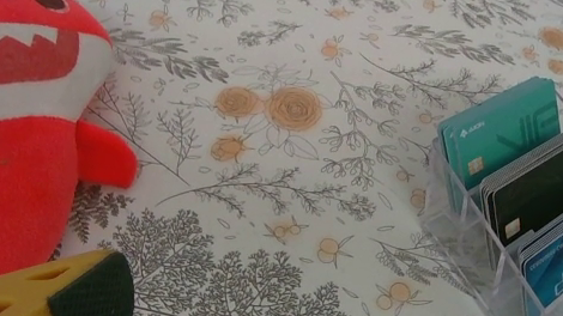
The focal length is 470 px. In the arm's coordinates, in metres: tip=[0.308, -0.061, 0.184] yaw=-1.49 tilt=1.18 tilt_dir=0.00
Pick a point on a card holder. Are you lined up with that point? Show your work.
Card holder: at (484, 263)
Going straight down, the gripper lands: below the picture
Offset right in the picture ≈ 0.096 m
Offset up in the picture ≈ 0.065 m
Picture right, in the arm's axes = (cos(yaw), sin(yaw)) = (cos(-1.49), sin(-1.49)) = (0.081, -0.997)
Picture up, in the arm's axes = (-sin(yaw), cos(yaw)) = (0.997, 0.081)
Move = offset right · picture right + offset up · picture up = 0.096 · (0.081, -0.997) + 0.065 · (0.997, 0.081) = (0.073, -0.090) m
Goal = tip + move = (0.308, -0.061) + (0.073, -0.090) = (0.381, -0.151) m
Distance to move = √(0.073² + (-0.090)²) = 0.116 m
Lined up (within 0.02 m)? 0.116 ≥ 0.02, so no
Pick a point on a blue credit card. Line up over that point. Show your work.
Blue credit card: at (552, 269)
Going straight down, the gripper lands: below the picture
Offset right in the picture ≈ 0.128 m
Offset up in the picture ≈ 0.061 m
Picture right, in the arm's axes = (cos(yaw), sin(yaw)) = (cos(-1.49), sin(-1.49)) = (0.081, -0.997)
Picture up, in the arm's axes = (-sin(yaw), cos(yaw)) = (0.997, 0.081)
Move = offset right · picture right + offset up · picture up = 0.128 · (0.081, -0.997) + 0.061 · (0.997, 0.081) = (0.071, -0.123) m
Goal = tip + move = (0.308, -0.061) + (0.071, -0.123) = (0.379, -0.184) m
Distance to move = √(0.071² + (-0.123)²) = 0.142 m
Lined up before the move (within 0.02 m)? 0.142 ≥ 0.02, so no
